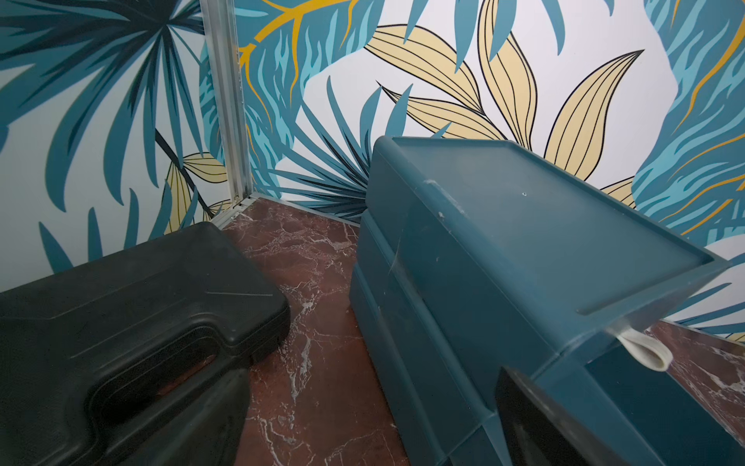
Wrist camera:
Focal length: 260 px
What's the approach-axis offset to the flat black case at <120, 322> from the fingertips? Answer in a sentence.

I'd say 114mm.

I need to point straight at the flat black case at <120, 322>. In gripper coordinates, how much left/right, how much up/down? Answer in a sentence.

Move 228mm to the left and 87mm down.

